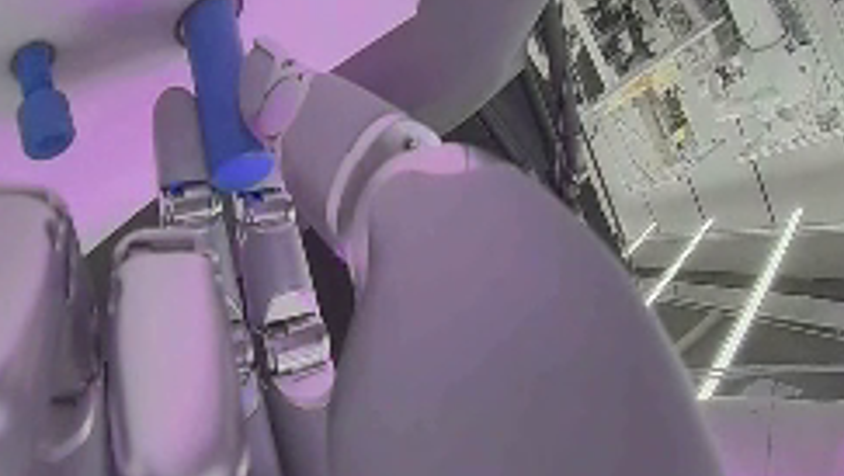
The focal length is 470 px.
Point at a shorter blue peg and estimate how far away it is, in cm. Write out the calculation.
Position in the image: (39, 99)
Endpoints: (24, 42), (53, 157)
Size in pixels = sqrt((53 - 24)^2 + (157 - 42)^2) = 119 px
Actual size ≈ 2.4 cm
Distance = focal length * actual size / size in pixels = 470 * 2.4 / 119 = 9.5 cm
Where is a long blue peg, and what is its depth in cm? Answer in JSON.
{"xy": [224, 92], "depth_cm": 12.1}
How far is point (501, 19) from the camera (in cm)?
33.8
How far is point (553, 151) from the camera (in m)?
0.697
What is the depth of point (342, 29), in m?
0.201
